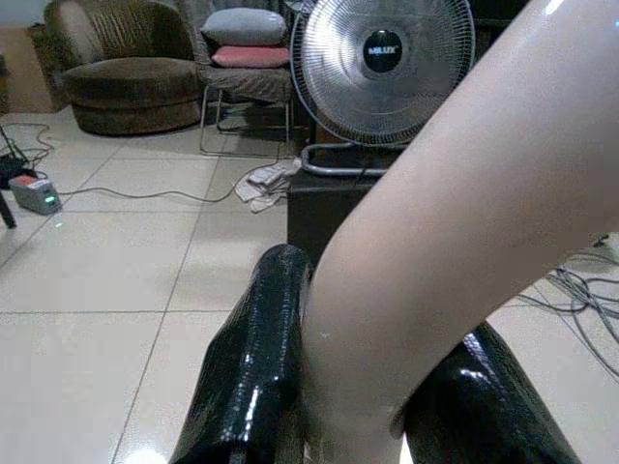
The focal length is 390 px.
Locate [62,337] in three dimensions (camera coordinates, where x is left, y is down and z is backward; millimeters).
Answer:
(561, 249, -889)

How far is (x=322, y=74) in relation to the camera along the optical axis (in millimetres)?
918

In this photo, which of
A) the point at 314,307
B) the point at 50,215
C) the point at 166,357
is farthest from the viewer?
the point at 50,215

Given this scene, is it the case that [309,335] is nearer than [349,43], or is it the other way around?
[309,335]

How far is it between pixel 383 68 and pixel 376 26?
0.09 meters

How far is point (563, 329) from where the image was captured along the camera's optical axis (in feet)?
3.12

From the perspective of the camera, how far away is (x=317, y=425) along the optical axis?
68 mm

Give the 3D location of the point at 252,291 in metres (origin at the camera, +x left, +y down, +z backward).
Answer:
(0.010, 0.011, -0.068)

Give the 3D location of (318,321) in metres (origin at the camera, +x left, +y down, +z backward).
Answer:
(-0.001, 0.014, -0.061)

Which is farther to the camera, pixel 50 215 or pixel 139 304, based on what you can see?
pixel 50 215

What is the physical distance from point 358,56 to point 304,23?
0.478ft

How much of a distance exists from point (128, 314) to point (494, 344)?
102.3 cm

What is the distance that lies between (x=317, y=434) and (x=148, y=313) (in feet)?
3.23

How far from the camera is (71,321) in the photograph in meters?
0.92

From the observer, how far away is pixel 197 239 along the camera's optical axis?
47.65 inches

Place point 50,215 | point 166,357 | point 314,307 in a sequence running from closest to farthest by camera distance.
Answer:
point 314,307 → point 166,357 → point 50,215

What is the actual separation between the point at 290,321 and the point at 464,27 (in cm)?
100.4

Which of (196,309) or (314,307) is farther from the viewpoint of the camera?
(196,309)

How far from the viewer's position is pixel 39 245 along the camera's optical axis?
116.1 cm

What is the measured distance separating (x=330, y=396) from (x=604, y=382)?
3.399ft

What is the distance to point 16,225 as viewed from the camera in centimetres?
123.8

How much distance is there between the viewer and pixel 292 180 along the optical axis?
969 millimetres

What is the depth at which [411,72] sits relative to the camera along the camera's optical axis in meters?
0.90
